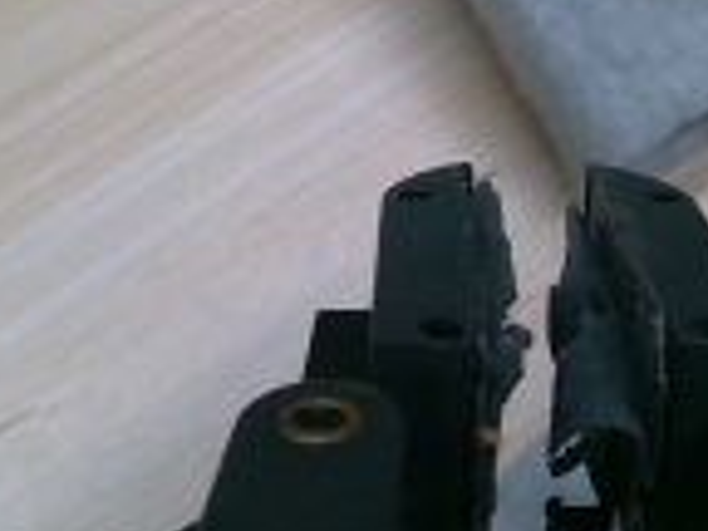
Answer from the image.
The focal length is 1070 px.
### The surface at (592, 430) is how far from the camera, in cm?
7.9

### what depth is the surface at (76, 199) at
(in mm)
164

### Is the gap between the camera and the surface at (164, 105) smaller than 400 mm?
Yes.

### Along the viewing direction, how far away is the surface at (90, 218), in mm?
162

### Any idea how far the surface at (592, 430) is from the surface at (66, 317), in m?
0.096

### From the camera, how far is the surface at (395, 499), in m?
0.063

